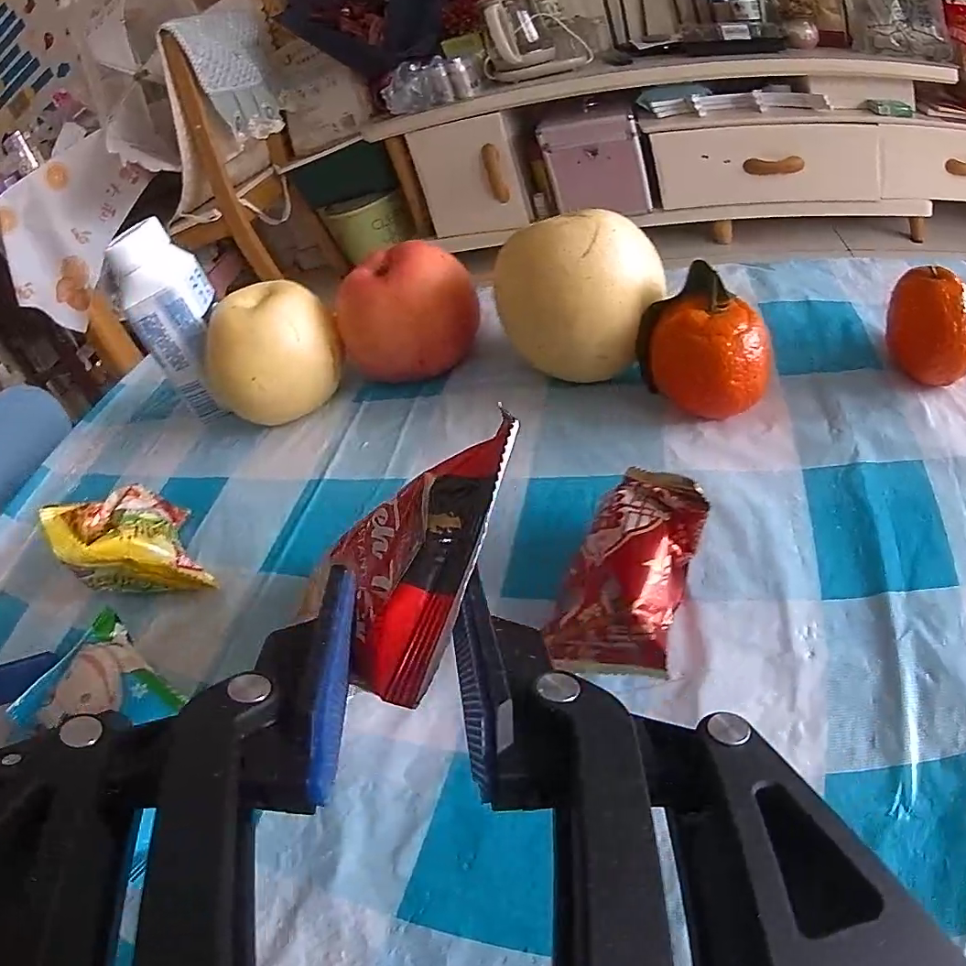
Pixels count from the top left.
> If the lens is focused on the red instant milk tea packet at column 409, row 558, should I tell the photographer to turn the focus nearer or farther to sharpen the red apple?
farther
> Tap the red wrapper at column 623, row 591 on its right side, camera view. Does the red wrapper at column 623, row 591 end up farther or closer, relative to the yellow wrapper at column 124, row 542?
closer
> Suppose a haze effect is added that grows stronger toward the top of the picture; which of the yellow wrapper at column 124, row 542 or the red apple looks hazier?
the red apple
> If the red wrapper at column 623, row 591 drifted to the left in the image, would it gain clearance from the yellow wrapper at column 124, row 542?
no
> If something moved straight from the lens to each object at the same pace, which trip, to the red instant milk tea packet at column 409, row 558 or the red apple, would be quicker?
the red instant milk tea packet
